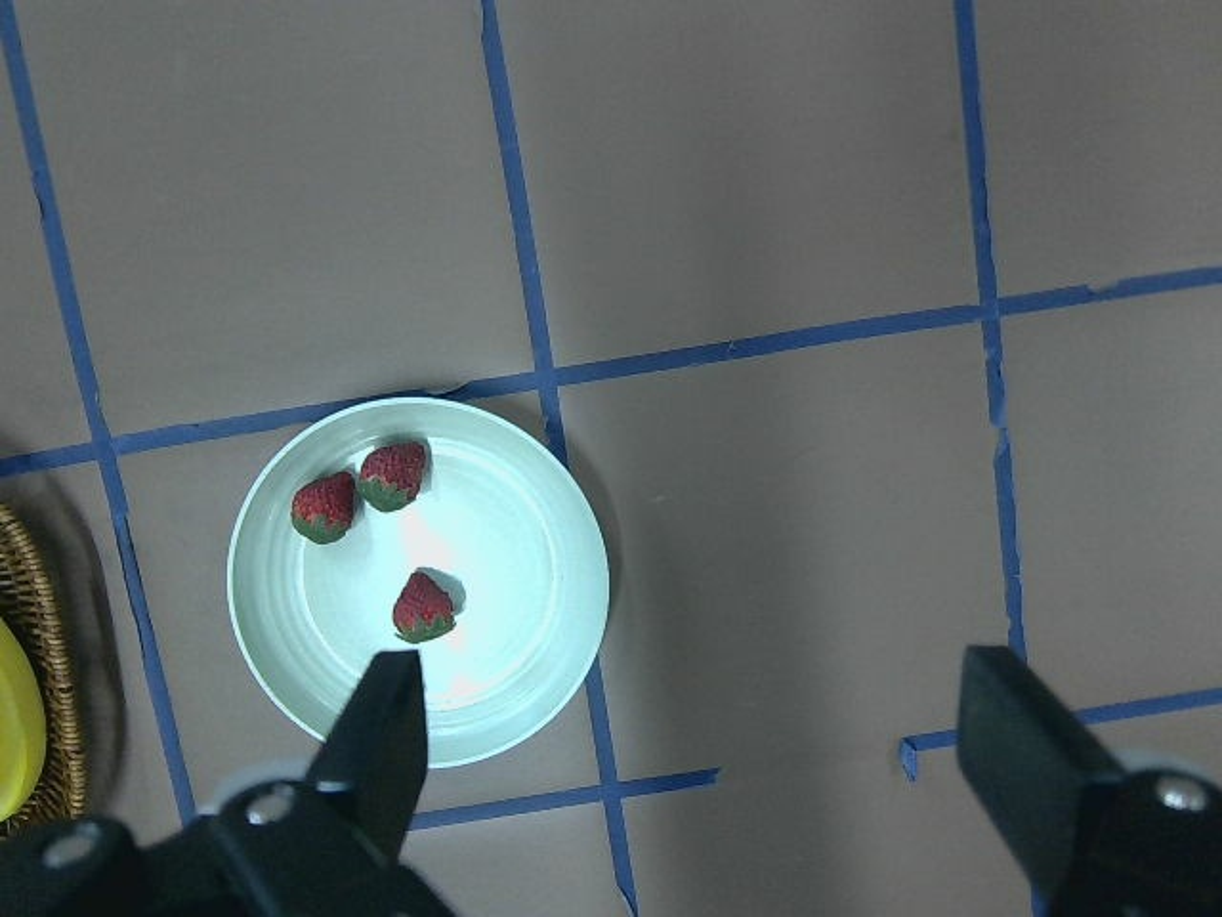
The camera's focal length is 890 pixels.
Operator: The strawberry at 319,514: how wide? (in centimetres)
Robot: approx. 3cm
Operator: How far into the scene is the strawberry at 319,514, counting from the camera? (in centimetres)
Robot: approx. 45cm
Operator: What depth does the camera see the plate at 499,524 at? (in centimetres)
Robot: approx. 48cm
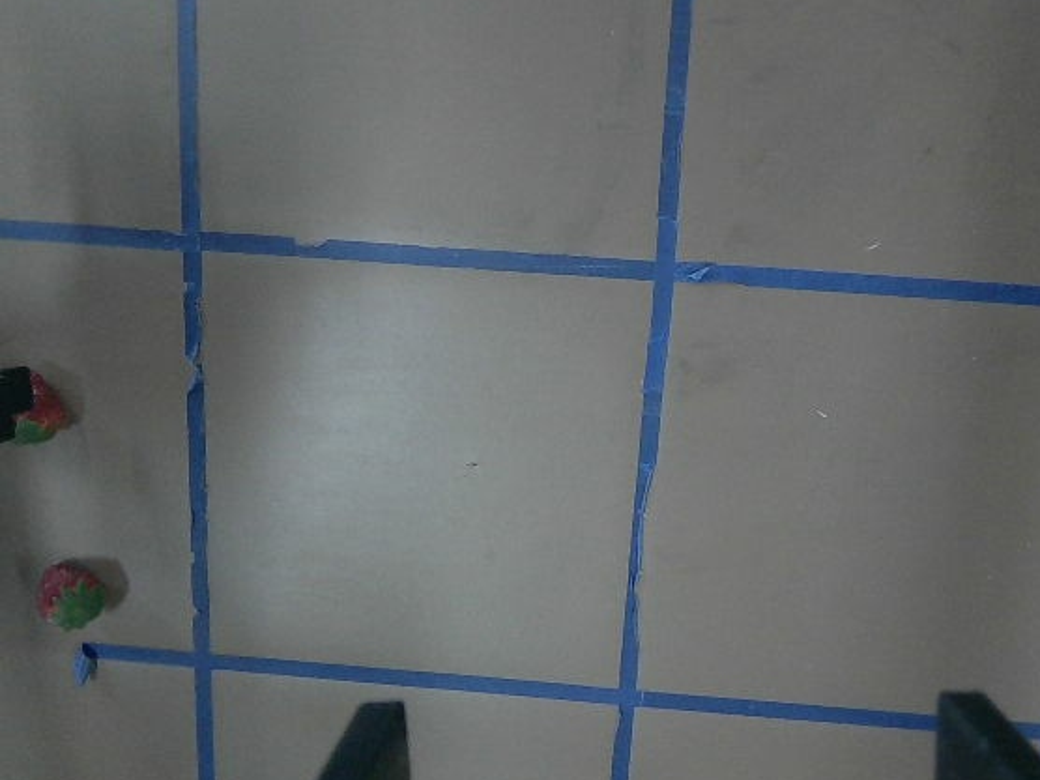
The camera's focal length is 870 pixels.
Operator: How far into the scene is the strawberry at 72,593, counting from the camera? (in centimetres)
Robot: approx. 47cm
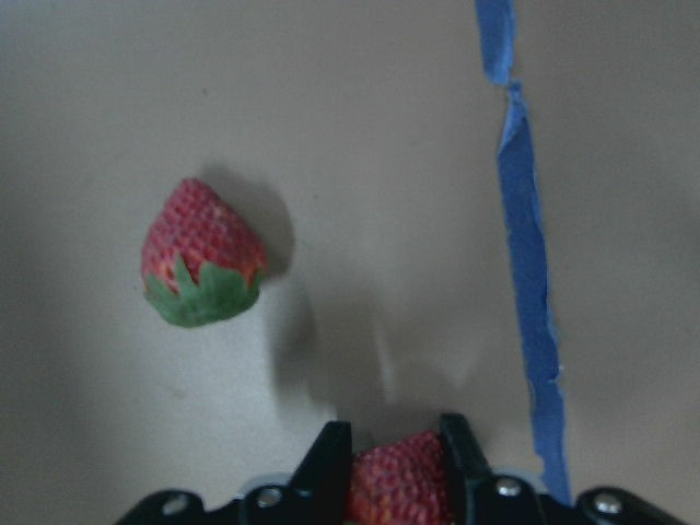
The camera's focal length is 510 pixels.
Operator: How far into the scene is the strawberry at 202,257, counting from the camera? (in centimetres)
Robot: approx. 12cm
